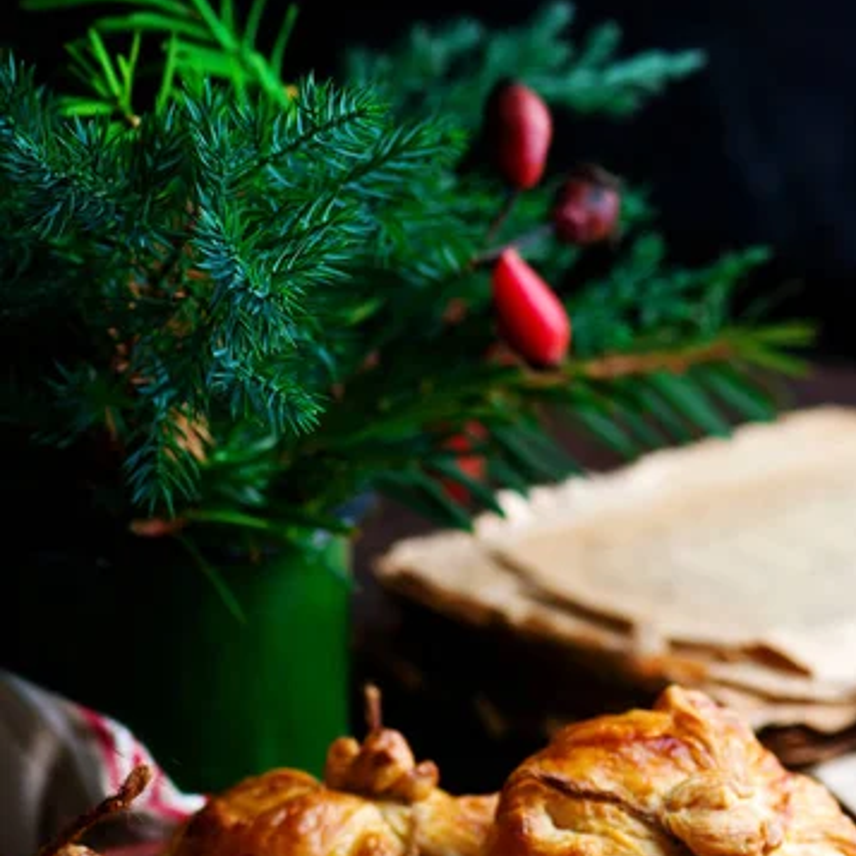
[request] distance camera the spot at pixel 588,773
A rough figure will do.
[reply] ~61 cm
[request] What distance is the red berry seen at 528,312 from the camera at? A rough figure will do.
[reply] ~70 cm
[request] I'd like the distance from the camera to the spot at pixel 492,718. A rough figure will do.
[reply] ~85 cm
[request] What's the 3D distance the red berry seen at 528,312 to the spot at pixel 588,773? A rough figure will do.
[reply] ~14 cm
